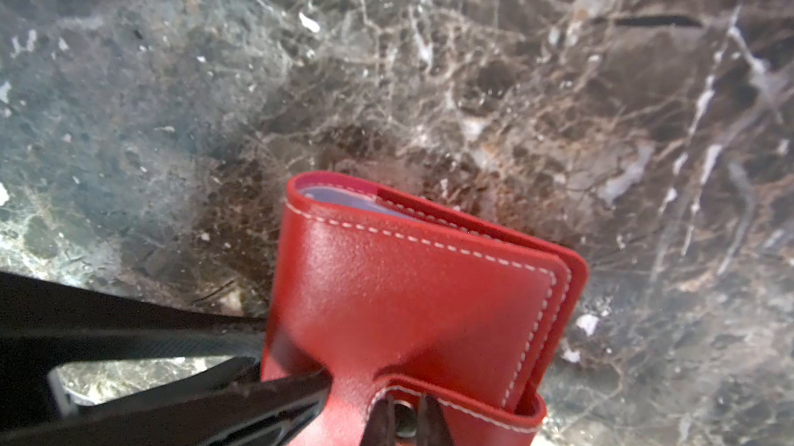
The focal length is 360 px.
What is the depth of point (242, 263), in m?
0.120
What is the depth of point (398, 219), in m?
0.084
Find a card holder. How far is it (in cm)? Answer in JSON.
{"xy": [422, 300], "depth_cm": 8.8}
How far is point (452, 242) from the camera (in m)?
0.083
